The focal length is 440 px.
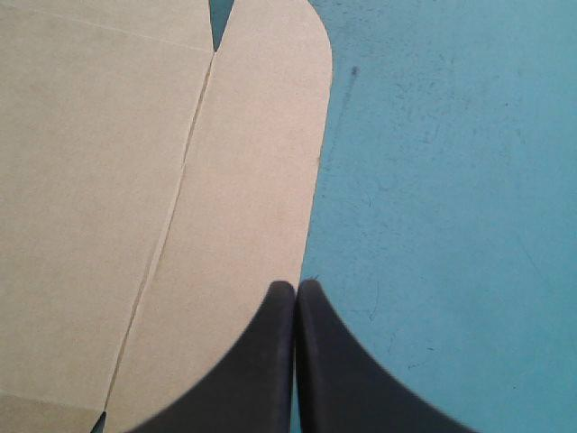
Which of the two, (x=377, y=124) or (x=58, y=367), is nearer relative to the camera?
(x=58, y=367)

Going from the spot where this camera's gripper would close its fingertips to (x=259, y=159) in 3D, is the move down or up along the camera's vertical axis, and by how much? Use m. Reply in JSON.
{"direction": "up", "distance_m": 0.060}

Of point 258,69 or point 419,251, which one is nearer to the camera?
point 419,251

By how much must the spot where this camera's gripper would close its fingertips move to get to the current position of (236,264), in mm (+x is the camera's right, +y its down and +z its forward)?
(-36, 15, 180)

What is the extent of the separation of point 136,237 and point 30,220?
0.231 feet

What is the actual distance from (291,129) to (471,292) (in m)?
0.178

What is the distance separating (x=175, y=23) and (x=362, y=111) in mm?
176

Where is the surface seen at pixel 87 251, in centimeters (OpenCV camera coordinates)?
(-13.2, 3.7, 29.5)

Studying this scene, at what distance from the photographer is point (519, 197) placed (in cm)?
34.7

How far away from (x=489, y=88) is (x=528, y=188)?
0.311 feet

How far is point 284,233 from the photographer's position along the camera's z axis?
31.6 centimetres

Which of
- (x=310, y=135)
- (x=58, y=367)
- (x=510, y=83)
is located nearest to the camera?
(x=58, y=367)

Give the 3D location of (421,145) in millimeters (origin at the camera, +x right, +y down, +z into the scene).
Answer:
(107, -40, 358)

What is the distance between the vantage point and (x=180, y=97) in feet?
1.159

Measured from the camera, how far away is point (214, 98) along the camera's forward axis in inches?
14.04

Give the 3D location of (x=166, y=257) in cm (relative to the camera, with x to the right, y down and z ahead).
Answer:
(-8.1, 4.2, 29.9)

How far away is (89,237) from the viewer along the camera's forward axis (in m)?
0.299

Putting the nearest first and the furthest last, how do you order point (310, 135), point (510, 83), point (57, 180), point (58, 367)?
point (58, 367) < point (57, 180) < point (310, 135) < point (510, 83)

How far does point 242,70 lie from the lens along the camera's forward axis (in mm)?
371

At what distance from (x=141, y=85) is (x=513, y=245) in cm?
30.9

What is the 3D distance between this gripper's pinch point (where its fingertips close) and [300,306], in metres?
0.022

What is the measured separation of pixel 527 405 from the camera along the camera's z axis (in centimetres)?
28.6

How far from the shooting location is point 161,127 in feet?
1.117

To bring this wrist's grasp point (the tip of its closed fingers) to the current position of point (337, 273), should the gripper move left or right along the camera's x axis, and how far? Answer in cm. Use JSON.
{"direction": "right", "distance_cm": 3.3}

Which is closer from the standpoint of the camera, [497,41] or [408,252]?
[408,252]

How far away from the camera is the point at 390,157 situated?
0.351 meters

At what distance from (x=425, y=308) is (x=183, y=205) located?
0.182 m
